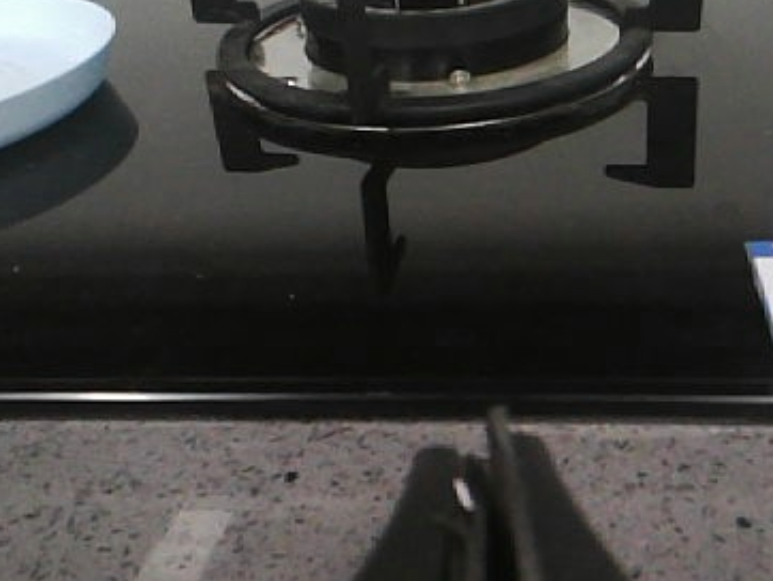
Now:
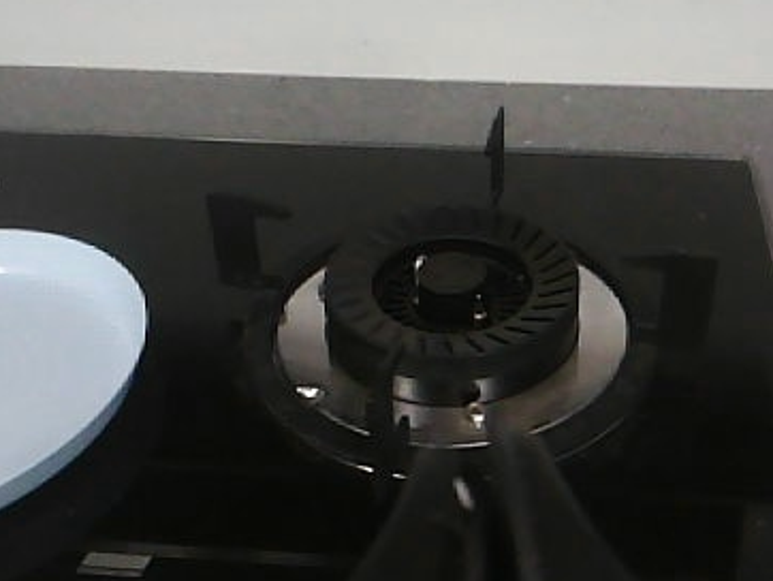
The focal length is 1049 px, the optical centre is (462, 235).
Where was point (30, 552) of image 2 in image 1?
out of view
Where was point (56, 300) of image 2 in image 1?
[25, 43]
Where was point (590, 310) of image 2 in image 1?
[580, 22]
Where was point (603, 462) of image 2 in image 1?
[597, 112]
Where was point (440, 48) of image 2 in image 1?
out of view
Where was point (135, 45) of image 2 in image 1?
out of view
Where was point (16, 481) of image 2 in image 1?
out of view
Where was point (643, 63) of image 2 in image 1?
out of view
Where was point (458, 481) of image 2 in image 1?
on the gripper
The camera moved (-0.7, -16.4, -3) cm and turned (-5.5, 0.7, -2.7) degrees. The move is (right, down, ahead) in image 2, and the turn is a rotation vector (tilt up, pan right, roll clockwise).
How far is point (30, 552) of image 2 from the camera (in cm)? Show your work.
In image 1: out of view, so can't triangulate
Depth by eye ~ 36.9 cm
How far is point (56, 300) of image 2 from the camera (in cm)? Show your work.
In image 1: (25, 43)
Lens distortion: small
Corrected for the turn = (25, 43) rotated by (5.5, -0.7, 2.7) degrees = (12, -86)
Shift in y = -86 - 300 = -386 px
Pixels from centre = -86 - 235 = -321 px
Depth = (focal length * move down - pixels from centre * move ahead) / shift = (1049 * (-16.4) - (-321) * (-3)) / (-386) = (-17203.6 - 963) / (-386) = -18166.6 / (-386) = 47.1 cm
